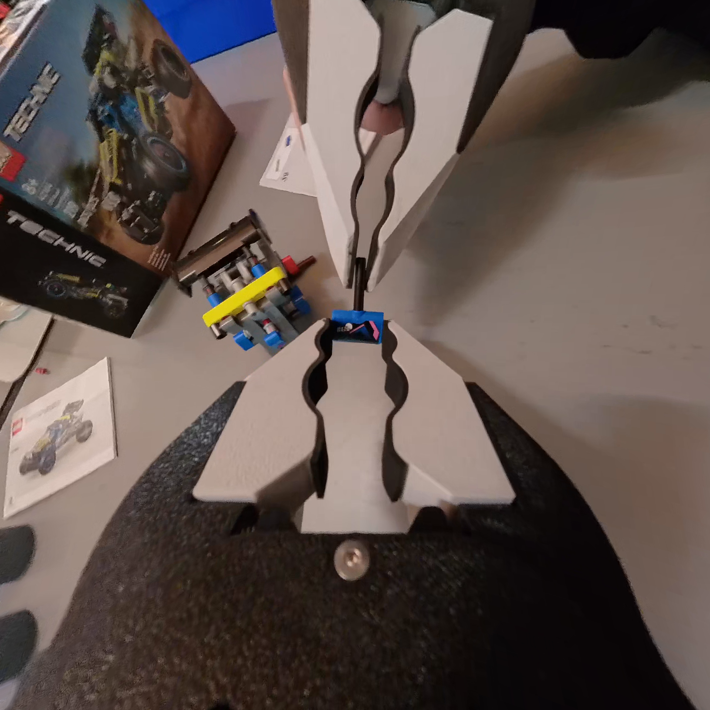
the small blue plastic connector @ column 358, row 325 depth from viewpoint (centimetres) ... 14.0
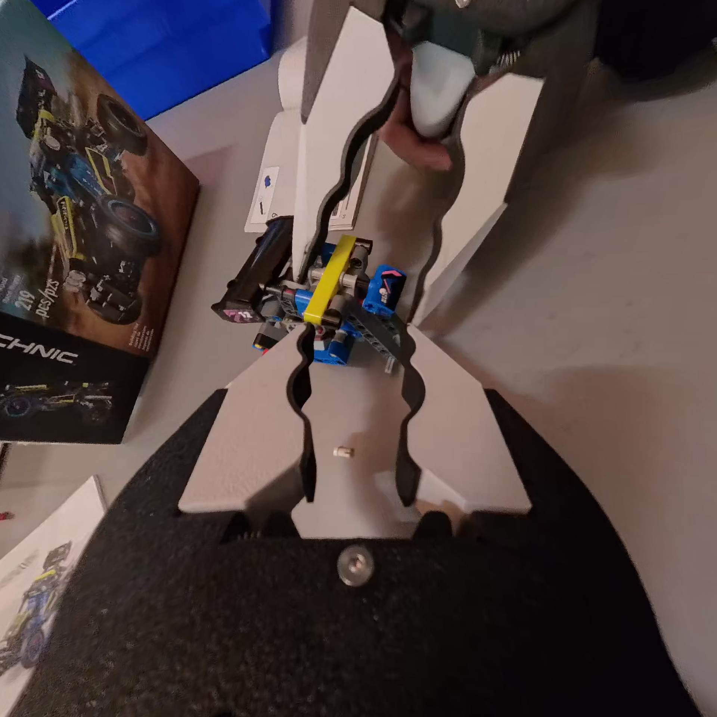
the dark grey beam @ column 372, row 326 depth from viewpoint (centimetres) ... 14.8
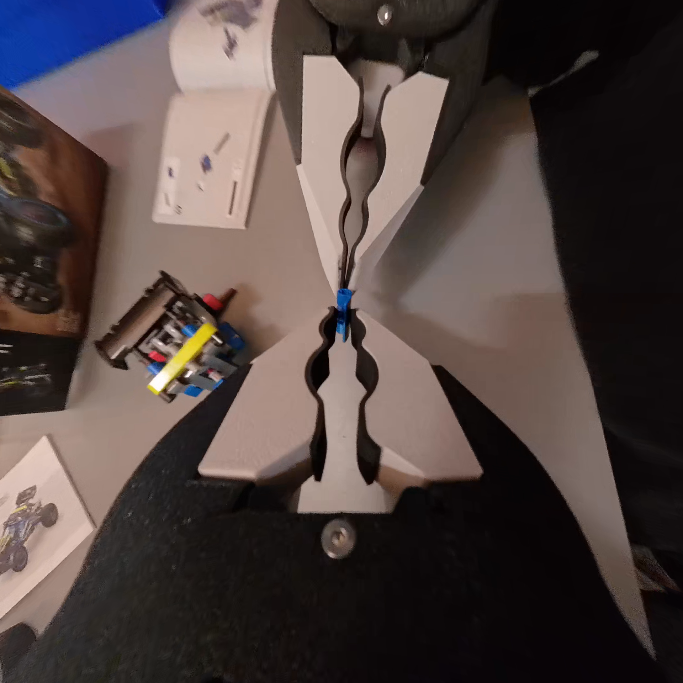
the surface at column 94, row 35 depth from viewpoint (centimetres) ... 31.9
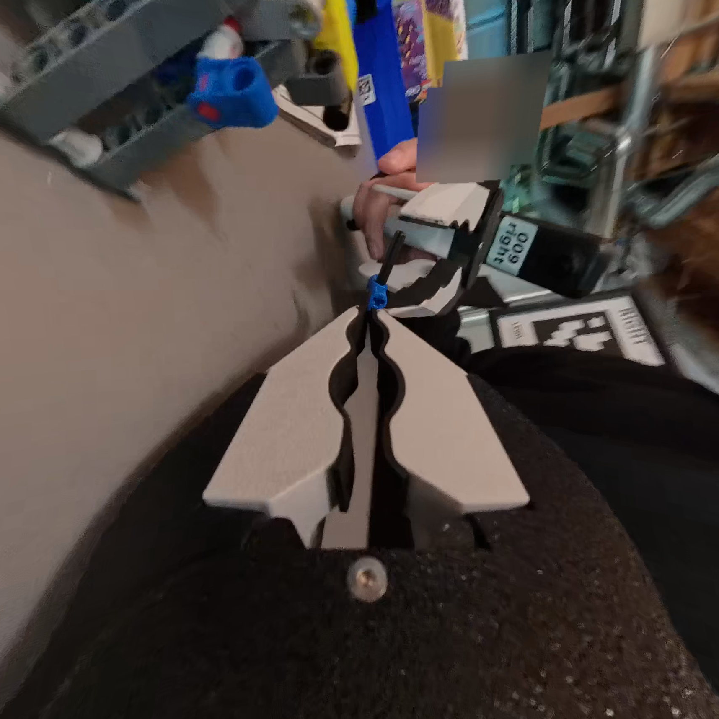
the thin black axle @ column 390, row 259 depth from viewpoint (centimetres) ... 15.2
